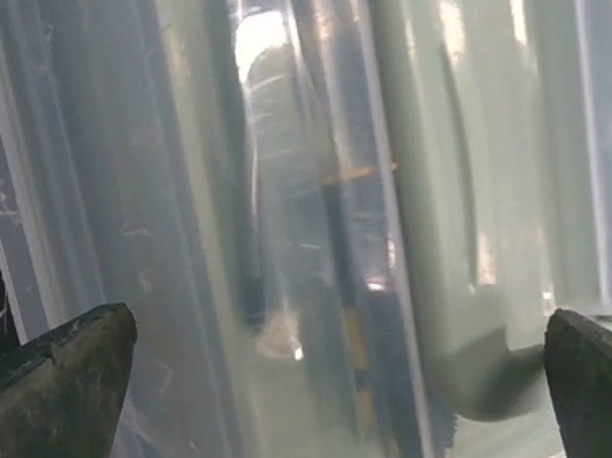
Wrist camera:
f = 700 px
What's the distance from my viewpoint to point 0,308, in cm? 29 cm
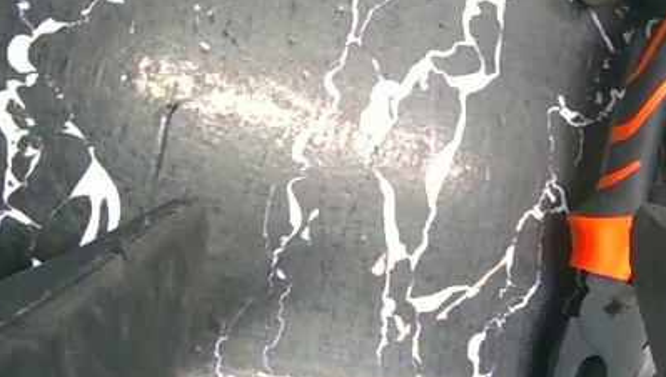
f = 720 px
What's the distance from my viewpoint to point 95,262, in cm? 11 cm
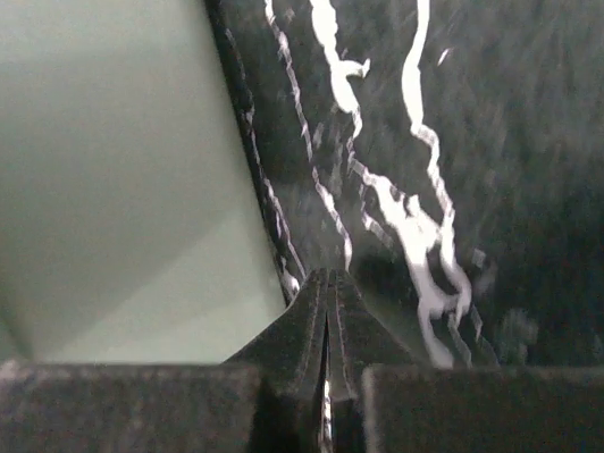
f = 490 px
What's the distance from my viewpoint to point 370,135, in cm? 11 cm
